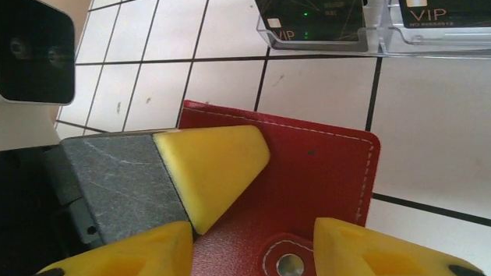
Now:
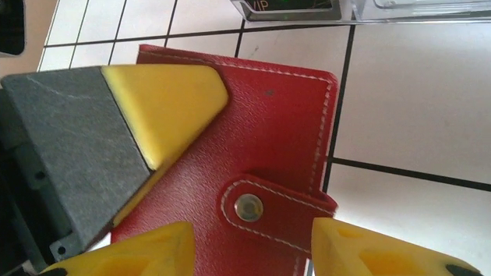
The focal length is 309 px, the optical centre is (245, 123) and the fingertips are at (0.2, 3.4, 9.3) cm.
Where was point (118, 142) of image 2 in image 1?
[168, 206]
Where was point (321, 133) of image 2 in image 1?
[363, 193]
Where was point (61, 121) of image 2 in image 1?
[115, 184]
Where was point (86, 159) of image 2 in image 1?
[137, 221]
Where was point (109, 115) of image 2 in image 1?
[159, 180]
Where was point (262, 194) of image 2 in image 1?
[303, 254]
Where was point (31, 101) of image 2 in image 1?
[87, 164]
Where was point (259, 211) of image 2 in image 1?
[300, 271]
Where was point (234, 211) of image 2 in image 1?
[275, 270]
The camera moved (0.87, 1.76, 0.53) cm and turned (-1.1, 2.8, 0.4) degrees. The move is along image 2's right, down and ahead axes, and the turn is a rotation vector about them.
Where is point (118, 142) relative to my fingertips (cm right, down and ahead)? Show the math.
In image 1: (168, 206)
Lens distortion: small
Without the rotation = (168, 206) rotated by (1.1, -2.8, -0.4) degrees = (153, 201)
Parallax in y = 201 − 142 = 59 px
Pixels from centre = 201 − 123 = 78 px
Depth = (focal length × move down − pixels from centre × move ahead) / parallax = (309 × 1.76 − 78 × 0.53) / 59 = (543.84 − 41.34) / 59 = 502.5 / 59 = 8.5 cm
Right of the camera = (x − centre x) × depth / focal length = (118 − 245) × 8.5 / 309 = -3.5 cm
Down from the camera = (y − centre y) × depth / focal length = (142 − 123) × 8.5 / 309 = 0.5 cm
From the fingertips = (right, down, depth) − fingertips = (-3.5, 0.5, 8.5) − (0.2, 3.4, 9.3) = (-3.7, -2.9, -0.8) cm
If I closed now, would that point be between the fingertips? no
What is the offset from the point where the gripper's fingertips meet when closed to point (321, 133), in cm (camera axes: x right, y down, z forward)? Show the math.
In image 1: (363, 193)
Lens distortion: small
Without the rotation = (363, 193) rotated by (1.1, -2.8, -0.4) degrees = (346, 185)
Parallax in y = 185 − 133 = 52 px
Pixels from centre = 185 − 123 = 62 px
Depth = (focal length × move down − pixels from centre × move ahead) / parallax = (309 × 1.76 − 62 × 0.53) / 52 = (543.84 − 32.86) / 52 = 510.98 / 52 = 9.8 cm
Right of the camera = (x − centre x) × depth / focal length = (321 − 245) × 9.8 / 309 = 2.4 cm
Down from the camera = (y − centre y) × depth / focal length = (133 − 123) × 9.8 / 309 = 0.3 cm
From the fingertips = (right, down, depth) − fingertips = (2.4, 0.3, 9.8) − (0.2, 3.4, 9.3) = (2.2, -3.1, 0.5) cm
If I closed now, would that point be between the fingertips? no
